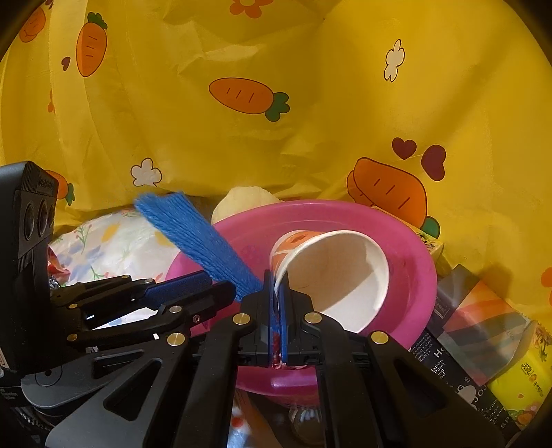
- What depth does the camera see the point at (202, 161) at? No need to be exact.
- 41cm
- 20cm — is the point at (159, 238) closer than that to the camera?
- No
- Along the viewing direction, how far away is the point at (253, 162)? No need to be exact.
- 46cm
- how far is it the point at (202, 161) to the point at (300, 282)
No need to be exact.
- 35cm
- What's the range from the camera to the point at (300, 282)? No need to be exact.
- 15cm
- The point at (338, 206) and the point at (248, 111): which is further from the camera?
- The point at (248, 111)
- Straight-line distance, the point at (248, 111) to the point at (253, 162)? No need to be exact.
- 12cm
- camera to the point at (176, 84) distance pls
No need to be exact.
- 34cm
